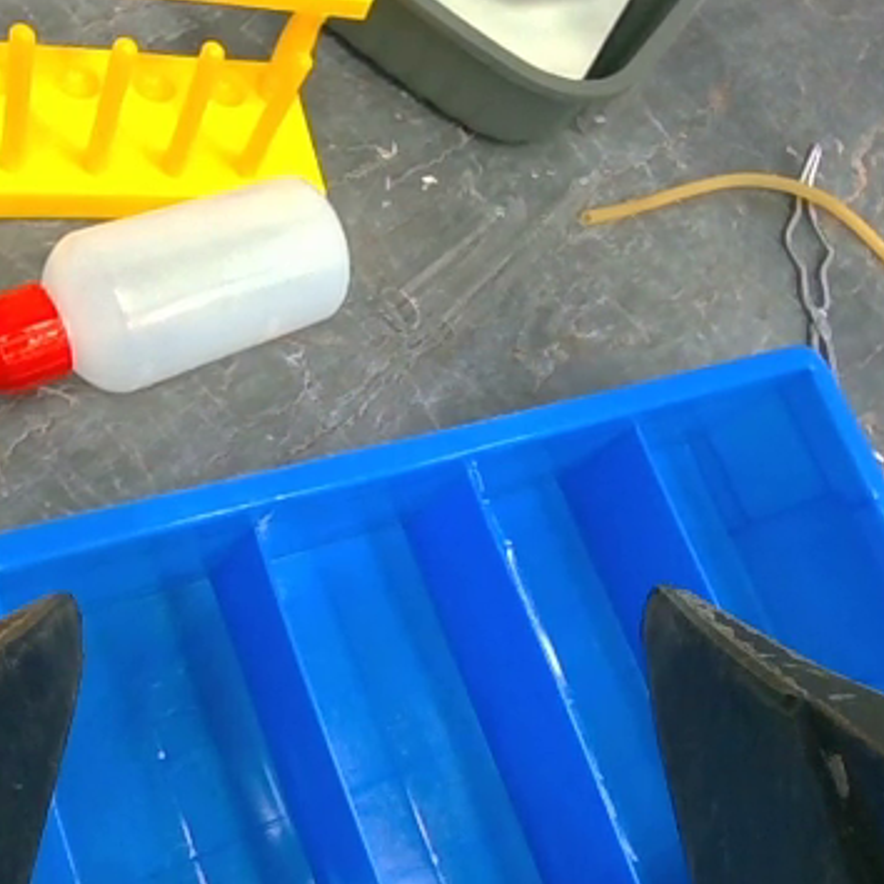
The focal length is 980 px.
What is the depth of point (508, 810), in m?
0.367
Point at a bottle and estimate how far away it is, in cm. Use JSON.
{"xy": [166, 290], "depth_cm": 34.0}
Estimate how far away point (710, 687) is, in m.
0.120
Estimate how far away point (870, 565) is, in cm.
39.8
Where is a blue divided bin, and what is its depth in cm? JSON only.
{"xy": [360, 845], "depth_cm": 28.8}
